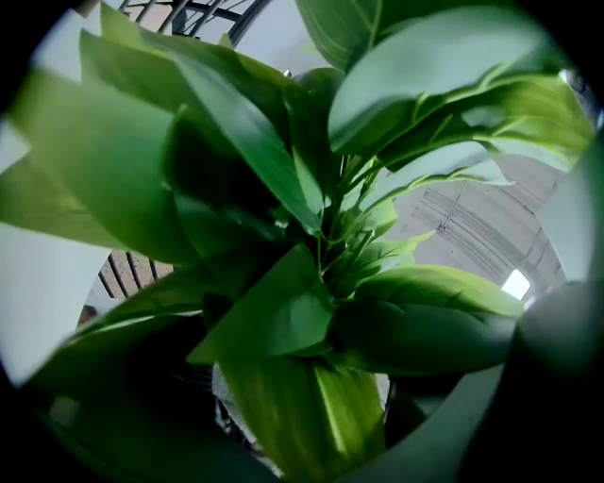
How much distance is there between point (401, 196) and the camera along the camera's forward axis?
131.6cm
